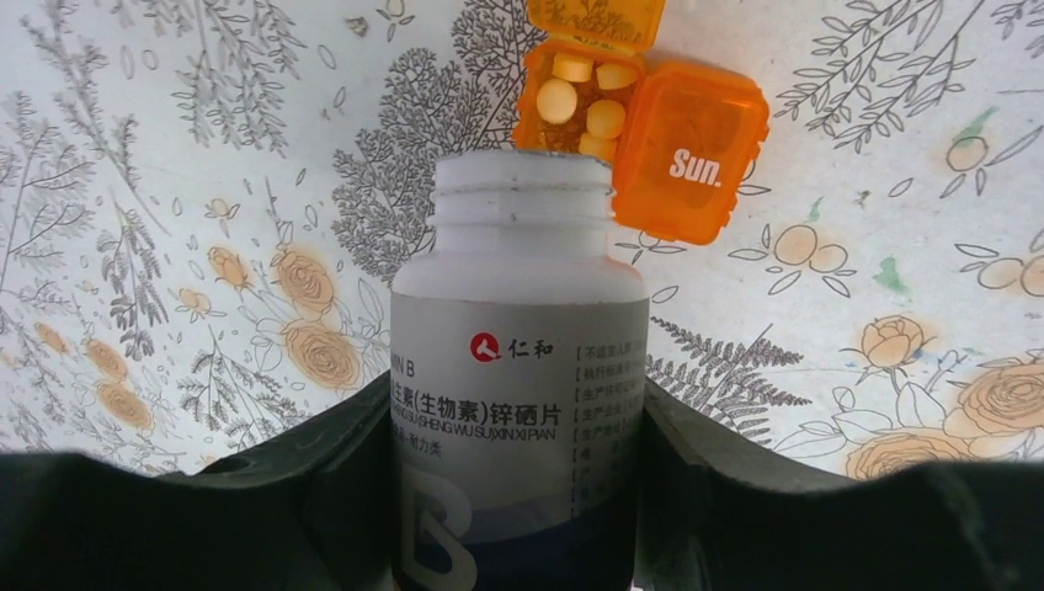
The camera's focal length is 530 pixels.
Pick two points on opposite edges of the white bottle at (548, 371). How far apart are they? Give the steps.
True size ≈ 4.6 cm
Opposite edges: (392, 371), (644, 371)
Apparent size = 644 − 392 = 252 px
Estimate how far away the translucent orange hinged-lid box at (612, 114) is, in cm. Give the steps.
True size ≈ 6.1 cm
Opposite edges: (518, 104), (768, 132)
Apparent size = √((768 − 518)² + (132 − 104)²) = 252 px
Distance from the camera = focal length × true size / apparent size = 530 × 6.1 / 252 = 12.8 cm
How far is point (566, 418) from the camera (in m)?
0.086
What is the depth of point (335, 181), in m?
0.188
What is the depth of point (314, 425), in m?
0.093
